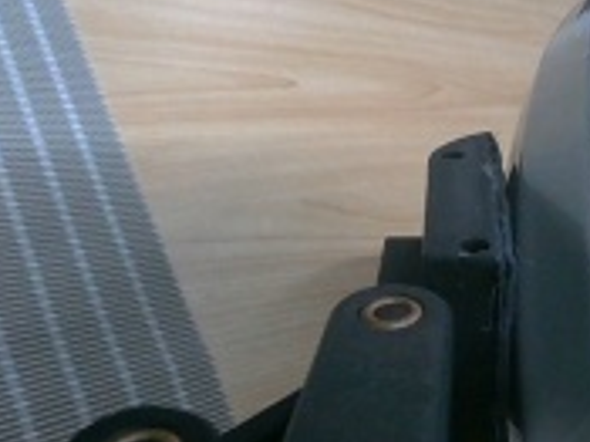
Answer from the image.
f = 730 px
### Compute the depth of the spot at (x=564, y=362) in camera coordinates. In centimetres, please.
7.5 centimetres, roughly.

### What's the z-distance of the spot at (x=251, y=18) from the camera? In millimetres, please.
Roughly 324 millimetres.

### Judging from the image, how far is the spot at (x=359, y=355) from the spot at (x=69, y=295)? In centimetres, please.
~16.0 centimetres

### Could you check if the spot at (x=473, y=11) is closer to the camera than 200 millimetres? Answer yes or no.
No.

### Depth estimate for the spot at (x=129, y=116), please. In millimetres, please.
Somewhere near 260 millimetres.

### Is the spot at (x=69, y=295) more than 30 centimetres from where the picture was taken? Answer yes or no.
No.

